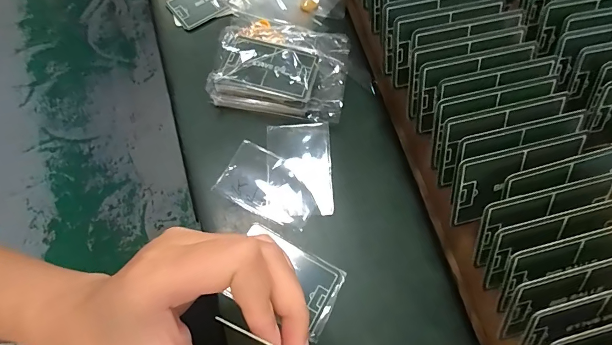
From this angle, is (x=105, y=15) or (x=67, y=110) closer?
(x=67, y=110)

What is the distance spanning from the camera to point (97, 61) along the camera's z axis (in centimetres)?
132.5

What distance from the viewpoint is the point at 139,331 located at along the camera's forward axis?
0.152m

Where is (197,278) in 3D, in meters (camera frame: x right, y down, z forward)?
(-0.043, 0.042, 0.142)

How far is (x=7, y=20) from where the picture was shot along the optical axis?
1427 millimetres

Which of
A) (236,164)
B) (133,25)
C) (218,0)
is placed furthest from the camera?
(133,25)

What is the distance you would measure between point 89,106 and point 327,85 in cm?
116.4

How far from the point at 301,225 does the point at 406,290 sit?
0.325 ft

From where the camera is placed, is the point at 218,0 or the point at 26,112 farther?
the point at 26,112

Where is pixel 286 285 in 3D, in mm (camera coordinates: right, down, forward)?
(-9, 52, 163)

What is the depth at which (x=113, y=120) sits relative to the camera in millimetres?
1217

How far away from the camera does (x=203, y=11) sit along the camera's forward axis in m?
0.398

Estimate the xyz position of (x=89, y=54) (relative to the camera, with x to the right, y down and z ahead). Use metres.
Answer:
(-0.802, -0.438, 1.336)

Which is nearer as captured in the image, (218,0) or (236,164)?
(236,164)

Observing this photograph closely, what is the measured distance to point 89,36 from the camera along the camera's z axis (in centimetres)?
136.7

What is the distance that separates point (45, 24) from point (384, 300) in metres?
1.680

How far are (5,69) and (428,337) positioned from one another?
1674mm

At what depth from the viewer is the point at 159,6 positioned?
15.59 inches

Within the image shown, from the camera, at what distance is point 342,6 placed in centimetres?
38.8

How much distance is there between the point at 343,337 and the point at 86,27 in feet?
5.179

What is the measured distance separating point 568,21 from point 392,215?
186 mm

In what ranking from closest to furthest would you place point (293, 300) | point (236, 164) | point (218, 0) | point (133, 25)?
point (293, 300) → point (236, 164) → point (218, 0) → point (133, 25)

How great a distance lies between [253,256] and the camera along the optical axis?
5.70 inches
